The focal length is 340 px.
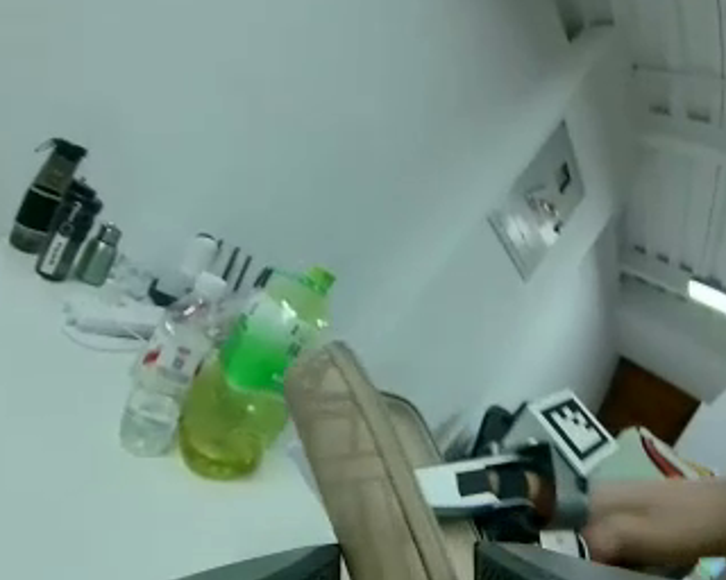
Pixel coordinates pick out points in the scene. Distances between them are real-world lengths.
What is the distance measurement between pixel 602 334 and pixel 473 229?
298.5 centimetres

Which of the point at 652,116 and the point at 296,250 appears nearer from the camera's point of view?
the point at 296,250

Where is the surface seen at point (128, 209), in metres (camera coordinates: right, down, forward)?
(-0.622, -0.239, 0.868)

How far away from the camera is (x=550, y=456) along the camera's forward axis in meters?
0.184

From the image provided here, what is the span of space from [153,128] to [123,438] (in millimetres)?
816

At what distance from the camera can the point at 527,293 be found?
5.215ft

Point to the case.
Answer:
(377, 510)

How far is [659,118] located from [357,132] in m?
1.787

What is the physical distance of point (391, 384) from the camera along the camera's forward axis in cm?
132.9

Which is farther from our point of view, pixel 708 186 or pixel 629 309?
pixel 629 309

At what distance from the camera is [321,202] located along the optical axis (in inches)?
45.05

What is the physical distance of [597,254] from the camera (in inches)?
96.52

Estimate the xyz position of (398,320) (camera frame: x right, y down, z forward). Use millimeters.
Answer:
(126, 108, 1237)

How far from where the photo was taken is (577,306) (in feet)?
8.404

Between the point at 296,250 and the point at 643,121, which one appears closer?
the point at 296,250

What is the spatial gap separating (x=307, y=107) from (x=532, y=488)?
43.89 inches

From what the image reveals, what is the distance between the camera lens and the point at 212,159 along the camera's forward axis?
0.944m

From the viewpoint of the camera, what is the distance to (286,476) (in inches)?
18.22
